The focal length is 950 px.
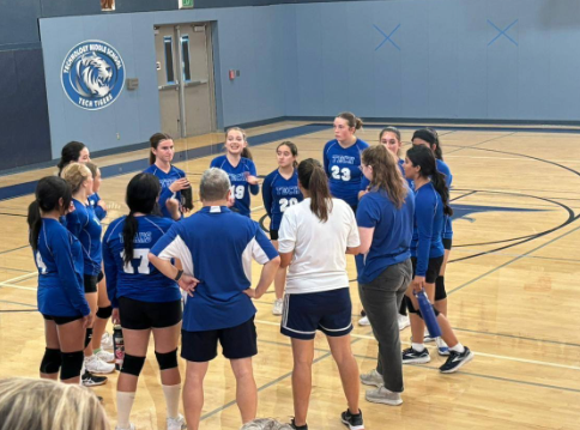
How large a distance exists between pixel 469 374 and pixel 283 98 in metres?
18.3

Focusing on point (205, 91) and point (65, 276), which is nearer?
point (65, 276)

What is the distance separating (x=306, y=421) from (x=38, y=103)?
44.3 feet

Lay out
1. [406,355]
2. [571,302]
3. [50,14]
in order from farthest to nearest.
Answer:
[50,14]
[571,302]
[406,355]

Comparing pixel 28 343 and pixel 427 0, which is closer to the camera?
pixel 28 343

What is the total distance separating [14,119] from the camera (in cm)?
1783

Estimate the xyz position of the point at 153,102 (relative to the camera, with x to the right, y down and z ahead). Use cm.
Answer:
(-300, -248, 2093)

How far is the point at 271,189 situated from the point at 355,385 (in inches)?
103

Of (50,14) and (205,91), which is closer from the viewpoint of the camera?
(50,14)

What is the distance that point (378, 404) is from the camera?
21.9ft

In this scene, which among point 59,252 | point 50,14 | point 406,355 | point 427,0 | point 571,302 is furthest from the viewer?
point 427,0

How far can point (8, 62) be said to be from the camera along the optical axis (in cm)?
1760

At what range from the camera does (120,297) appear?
19.8 ft

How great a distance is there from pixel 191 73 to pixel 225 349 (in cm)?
1711

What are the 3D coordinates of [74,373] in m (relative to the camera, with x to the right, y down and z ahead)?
(-1.42, 1.05, 6.25)

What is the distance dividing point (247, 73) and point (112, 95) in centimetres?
460

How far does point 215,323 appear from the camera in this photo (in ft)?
18.4

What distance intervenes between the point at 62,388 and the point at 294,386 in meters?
4.35

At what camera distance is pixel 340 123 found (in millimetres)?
8806

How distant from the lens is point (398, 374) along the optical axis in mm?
6521

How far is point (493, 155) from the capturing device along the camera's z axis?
18.1m

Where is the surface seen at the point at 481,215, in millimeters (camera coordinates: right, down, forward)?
(2616, 0, 12951)

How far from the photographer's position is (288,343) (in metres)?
8.14
